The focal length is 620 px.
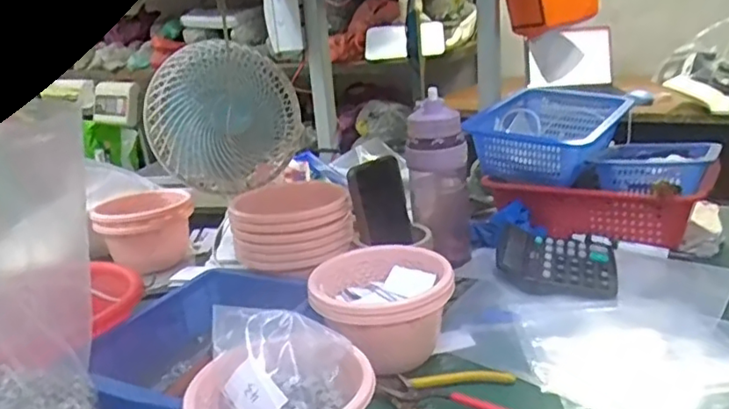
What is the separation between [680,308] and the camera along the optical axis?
71.7cm

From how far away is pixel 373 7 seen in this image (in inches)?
101.33

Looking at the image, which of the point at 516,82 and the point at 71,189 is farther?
the point at 516,82

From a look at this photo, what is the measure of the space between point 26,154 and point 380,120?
2145 millimetres

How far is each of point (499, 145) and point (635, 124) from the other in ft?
3.98

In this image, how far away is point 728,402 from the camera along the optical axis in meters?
0.56

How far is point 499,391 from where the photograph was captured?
0.59m

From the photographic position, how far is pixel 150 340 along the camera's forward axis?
67.9 centimetres

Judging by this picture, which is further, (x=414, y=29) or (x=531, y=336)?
(x=414, y=29)

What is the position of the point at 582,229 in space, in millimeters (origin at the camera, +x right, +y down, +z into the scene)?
(328, 38, 928)

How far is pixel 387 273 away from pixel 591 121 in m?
0.54

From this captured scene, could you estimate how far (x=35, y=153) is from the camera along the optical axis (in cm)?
45.5

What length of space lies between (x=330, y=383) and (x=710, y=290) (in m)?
0.51

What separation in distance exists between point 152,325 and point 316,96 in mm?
624

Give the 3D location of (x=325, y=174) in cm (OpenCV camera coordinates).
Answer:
(-6.9, -5.4, 109.4)

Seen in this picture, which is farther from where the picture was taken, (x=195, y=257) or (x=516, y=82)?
(x=516, y=82)

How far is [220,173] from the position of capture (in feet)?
2.92

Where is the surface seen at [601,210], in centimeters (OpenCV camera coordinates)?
(33.9, 0.8, 88.6)

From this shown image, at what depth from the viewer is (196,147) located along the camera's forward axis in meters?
0.89

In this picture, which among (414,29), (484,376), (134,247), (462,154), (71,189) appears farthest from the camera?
(414,29)

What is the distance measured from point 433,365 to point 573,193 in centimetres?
36.5

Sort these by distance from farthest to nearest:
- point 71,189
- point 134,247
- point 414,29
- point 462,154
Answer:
1. point 414,29
2. point 134,247
3. point 462,154
4. point 71,189

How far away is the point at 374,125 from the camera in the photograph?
2.56 metres
